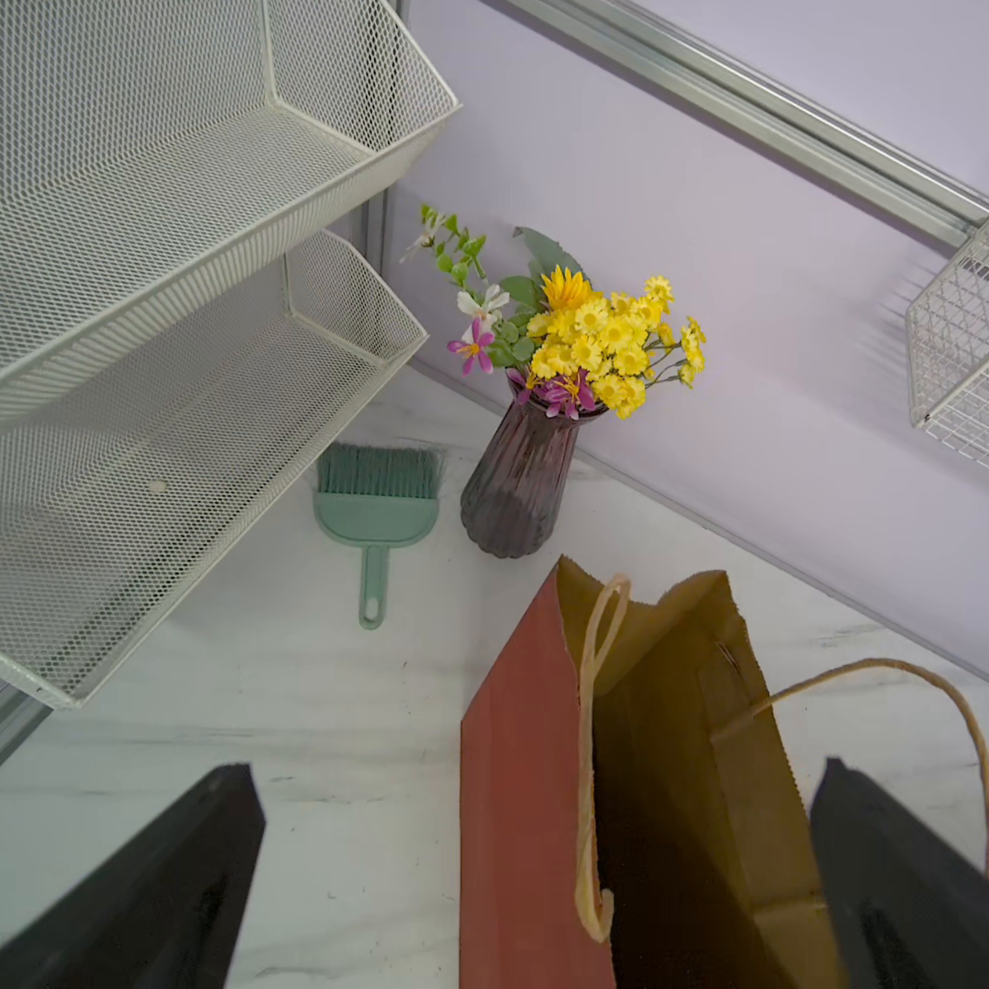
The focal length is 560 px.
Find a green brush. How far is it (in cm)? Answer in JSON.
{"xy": [375, 499], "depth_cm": 57.2}
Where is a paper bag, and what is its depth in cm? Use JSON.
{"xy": [699, 850], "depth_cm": 29.6}
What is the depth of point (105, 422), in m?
0.374
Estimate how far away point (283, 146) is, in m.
0.360
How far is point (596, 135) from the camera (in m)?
0.490
